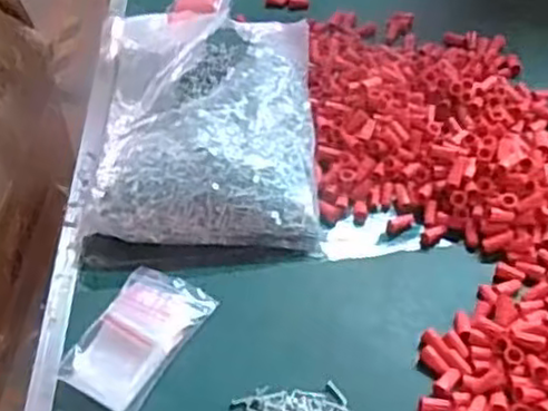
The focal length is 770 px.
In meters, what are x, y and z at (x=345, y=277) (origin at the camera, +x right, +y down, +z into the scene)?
(0.057, 0.058, 0.630)

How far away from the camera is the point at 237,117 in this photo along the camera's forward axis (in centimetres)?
67.5

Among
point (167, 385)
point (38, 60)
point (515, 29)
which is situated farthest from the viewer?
point (38, 60)

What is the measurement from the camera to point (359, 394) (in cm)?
56.1

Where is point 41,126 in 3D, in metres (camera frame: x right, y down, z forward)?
(-0.440, -0.150, 1.434)

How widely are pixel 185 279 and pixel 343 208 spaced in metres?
0.15

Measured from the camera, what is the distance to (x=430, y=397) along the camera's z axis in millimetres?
551

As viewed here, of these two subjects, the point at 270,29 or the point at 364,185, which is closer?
the point at 364,185

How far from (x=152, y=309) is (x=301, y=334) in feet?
0.39

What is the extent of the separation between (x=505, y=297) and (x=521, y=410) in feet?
0.31

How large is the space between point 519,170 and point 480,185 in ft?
0.12

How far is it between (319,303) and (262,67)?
0.23m

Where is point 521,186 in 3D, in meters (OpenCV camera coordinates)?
(0.201, -0.016, 0.650)

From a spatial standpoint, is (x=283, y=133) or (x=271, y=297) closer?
(x=271, y=297)

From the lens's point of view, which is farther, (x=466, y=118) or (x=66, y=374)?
(x=466, y=118)

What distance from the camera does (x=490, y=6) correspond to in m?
0.86

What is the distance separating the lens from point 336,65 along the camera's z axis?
752mm

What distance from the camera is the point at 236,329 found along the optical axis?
59.4 cm

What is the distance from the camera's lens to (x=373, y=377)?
57.2cm

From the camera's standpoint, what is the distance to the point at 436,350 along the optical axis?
57.2 cm

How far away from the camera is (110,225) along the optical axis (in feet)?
2.11

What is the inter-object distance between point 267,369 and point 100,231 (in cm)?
18.7

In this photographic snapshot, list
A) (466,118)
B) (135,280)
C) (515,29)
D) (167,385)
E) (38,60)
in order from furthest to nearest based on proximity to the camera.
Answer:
1. (38,60)
2. (515,29)
3. (466,118)
4. (135,280)
5. (167,385)
